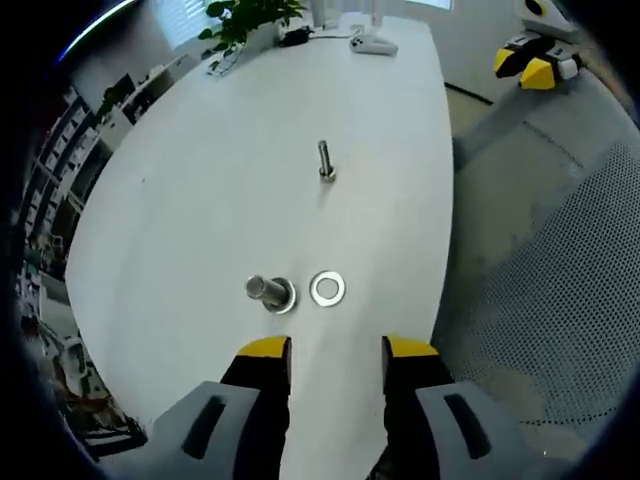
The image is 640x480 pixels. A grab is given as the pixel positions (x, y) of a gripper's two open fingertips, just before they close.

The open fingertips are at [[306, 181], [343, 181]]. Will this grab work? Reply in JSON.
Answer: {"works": false, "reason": "misses"}

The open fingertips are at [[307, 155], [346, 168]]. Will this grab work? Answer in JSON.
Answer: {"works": true}

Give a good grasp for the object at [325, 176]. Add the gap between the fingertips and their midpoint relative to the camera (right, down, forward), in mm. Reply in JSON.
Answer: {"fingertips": [[310, 165], [340, 157]], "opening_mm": 37, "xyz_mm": [-8, -95, 232]}

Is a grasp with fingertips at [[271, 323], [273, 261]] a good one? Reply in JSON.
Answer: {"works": true}

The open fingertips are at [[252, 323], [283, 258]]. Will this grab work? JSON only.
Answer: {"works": true}

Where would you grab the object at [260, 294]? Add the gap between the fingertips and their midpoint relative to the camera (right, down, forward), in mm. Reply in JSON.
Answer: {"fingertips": [[253, 322], [284, 261]], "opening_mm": 63, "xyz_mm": [-57, 43, 180]}

